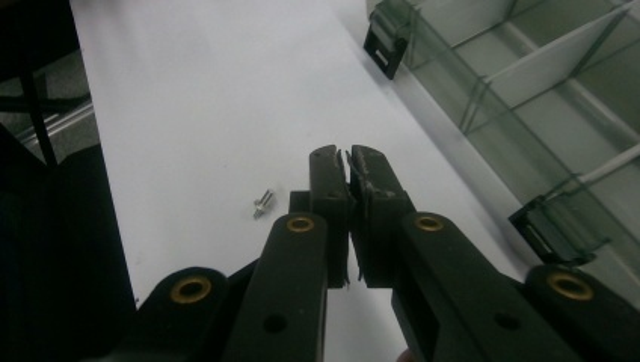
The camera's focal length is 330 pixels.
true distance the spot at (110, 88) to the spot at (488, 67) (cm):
24.0
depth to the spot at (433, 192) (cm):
15.7
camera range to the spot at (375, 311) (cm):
14.1
